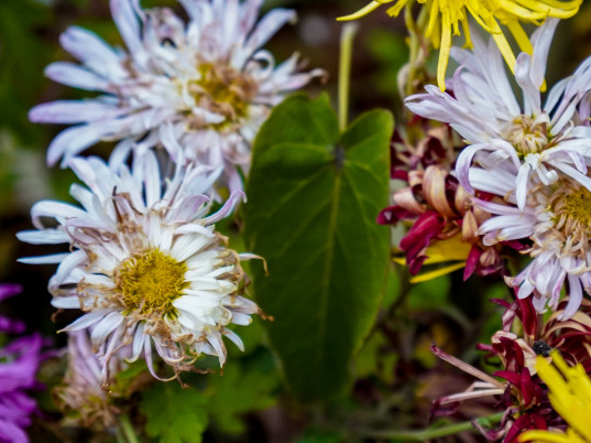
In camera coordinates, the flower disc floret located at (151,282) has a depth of 27 cm.
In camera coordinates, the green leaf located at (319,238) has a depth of 31 cm.
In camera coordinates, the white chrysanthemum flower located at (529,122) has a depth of 27 cm.
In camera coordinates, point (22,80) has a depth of 40 cm.
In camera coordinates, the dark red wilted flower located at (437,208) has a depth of 27 cm.
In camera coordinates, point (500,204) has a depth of 27 cm.
